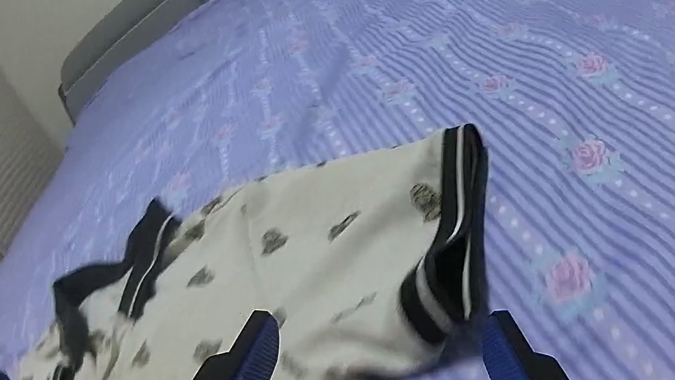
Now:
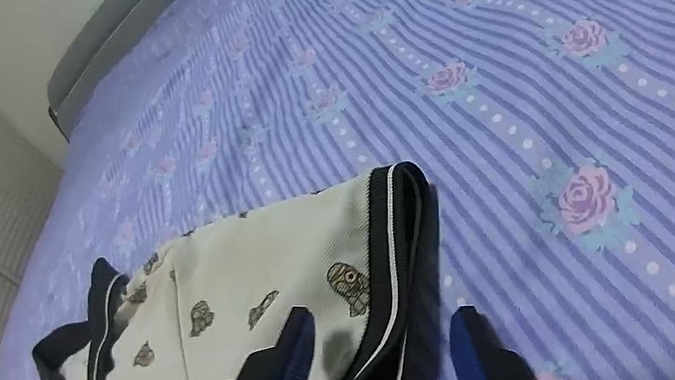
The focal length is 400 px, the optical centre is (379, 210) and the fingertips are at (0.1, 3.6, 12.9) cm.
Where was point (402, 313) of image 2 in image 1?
[467, 216]
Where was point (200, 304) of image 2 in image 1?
[272, 230]
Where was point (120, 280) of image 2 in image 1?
[172, 221]
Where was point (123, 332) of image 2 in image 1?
[171, 264]
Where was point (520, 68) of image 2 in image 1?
[547, 80]
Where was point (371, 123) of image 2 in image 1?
[435, 107]
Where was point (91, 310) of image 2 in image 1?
[134, 247]
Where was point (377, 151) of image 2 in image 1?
[442, 125]
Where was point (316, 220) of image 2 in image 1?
[395, 164]
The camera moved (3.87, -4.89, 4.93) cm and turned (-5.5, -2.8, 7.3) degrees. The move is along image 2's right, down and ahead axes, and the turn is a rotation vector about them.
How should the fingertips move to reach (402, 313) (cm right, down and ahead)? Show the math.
In image 1: (467, 216)
Lens distortion: small
With the camera's turn undone = (467, 216) rotated by (5.5, 2.8, -7.3) degrees = (486, 165)
Disparity in y = 165 - 313 = -148 px
Pixels from centre = 165 - 210 = -45 px
Depth = (focal length * move down - pixels from centre * move ahead) / disparity = (400 * (-4.89) - (-45) * 4.93) / (-148) = (-1956 - (-221.85)) / (-148) = -1734.15 / (-148) = 11.7 cm
Right of the camera = (x - centre x) * depth / focal length = (402 - 379) * 11.7 / 400 = 0.7 cm
Down from the camera = (y - centre y) * depth / focal length = (313 - 210) * 11.7 / 400 = 3.0 cm
From the fingertips = (right, down, depth) - fingertips = (0.7, 3.0, 11.7) - (0.1, 3.6, 12.9) = (0.6, -0.6, -1.2) cm
Between the fingers? yes
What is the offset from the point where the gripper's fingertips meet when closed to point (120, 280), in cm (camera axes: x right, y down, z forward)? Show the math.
In image 1: (172, 221)
Lens distortion: too large to triangulate
Depth by eye ~ 23.0 cm
Right of the camera ~ -17.8 cm
Down from the camera ~ 4.8 cm
From the fingertips = (right, down, depth) - fingertips = (-17.8, 4.8, 23.0) - (0.1, 3.6, 12.9) = (-17.9, 1.2, 10.1) cm
Between the fingers? no
